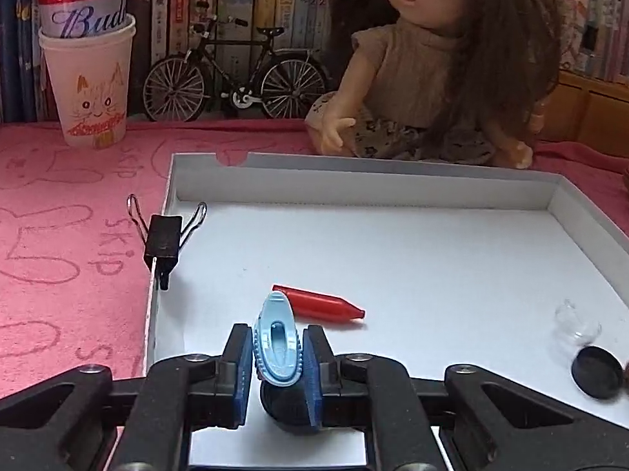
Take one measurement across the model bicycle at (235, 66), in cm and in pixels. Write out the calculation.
Actual span ≈ 15.8 cm
Endpoints: (150, 69), (321, 64)
Span in pixels = √((321 - 150)² + (69 - 64)²) = 171 px
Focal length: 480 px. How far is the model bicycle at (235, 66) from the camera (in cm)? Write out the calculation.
Depth = focal length · actual span / span in pixels = 480 · 15.8 / 171 = 44.4 cm
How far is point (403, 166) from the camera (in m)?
0.322
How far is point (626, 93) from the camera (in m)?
0.462
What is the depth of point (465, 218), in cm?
33.0
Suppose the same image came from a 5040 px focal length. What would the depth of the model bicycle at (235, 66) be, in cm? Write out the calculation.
Depth = focal length · actual span / span in pixels = 5040 · 15.8 / 171 = 465.7 cm
